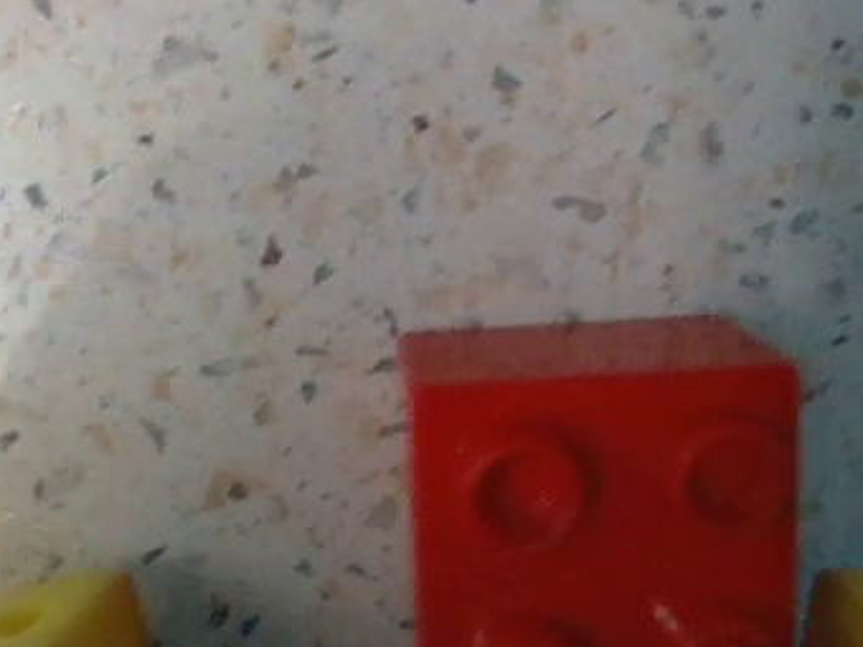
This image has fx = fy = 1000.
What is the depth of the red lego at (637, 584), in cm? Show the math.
Physical span ≈ 3.1 cm
Edge pixels: (417, 584), (795, 584)
Span in the image = 795 - 417 = 378 px
Depth = focal length × physical span / span in the image = 1000 × 3.1 / 378 = 8.2 cm
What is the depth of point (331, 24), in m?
0.089
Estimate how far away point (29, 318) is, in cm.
9.0
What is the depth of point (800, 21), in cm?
9.4
